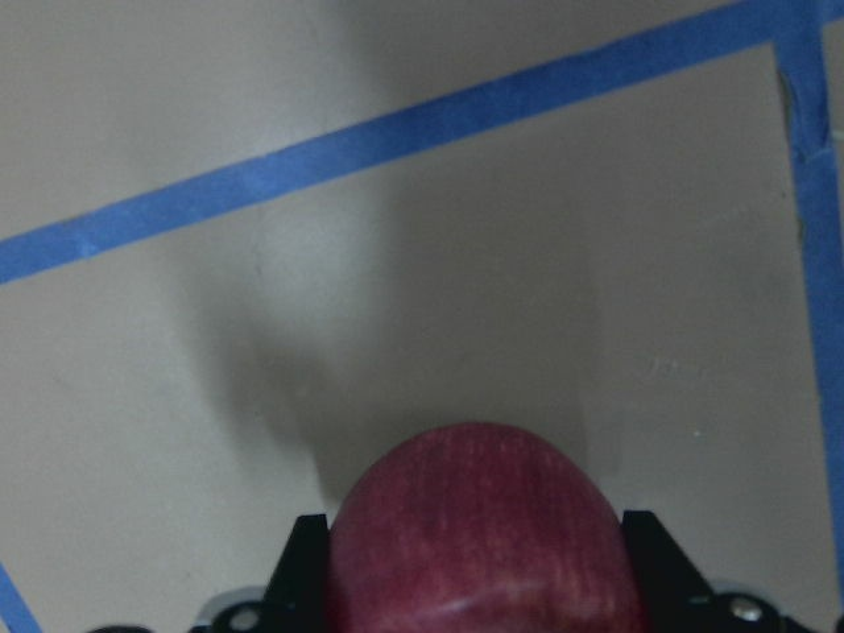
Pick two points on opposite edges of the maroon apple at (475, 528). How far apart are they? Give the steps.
True size ≈ 6.6 cm
Edge pixels: (331, 528), (619, 528)
Apparent size = 619 − 331 = 288 px
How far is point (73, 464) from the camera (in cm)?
18.1
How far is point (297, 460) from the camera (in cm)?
17.8
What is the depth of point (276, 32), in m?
0.140
